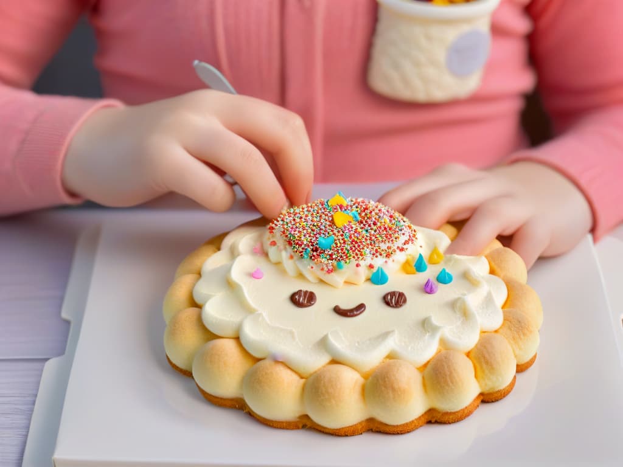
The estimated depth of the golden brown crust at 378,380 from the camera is 54.9 cm.
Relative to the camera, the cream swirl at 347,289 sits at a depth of 59.5 cm.
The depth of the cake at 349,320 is 57.4 cm.
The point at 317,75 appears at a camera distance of 73.4 cm.
